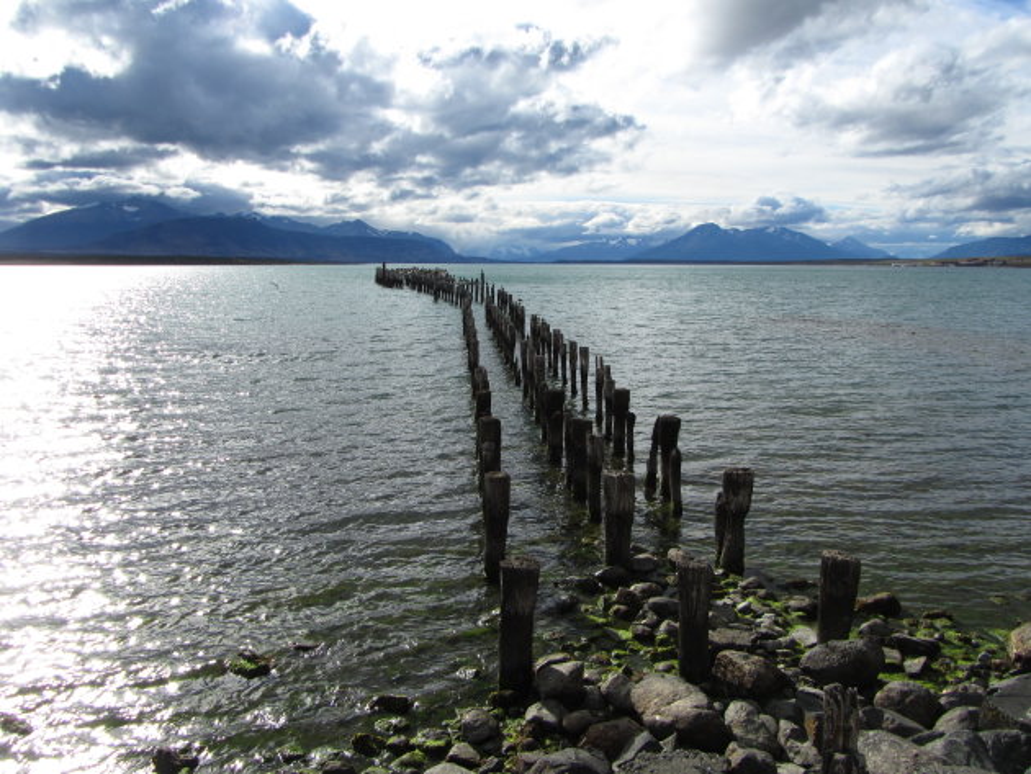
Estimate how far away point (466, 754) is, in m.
6.777
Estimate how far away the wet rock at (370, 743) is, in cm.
706.2
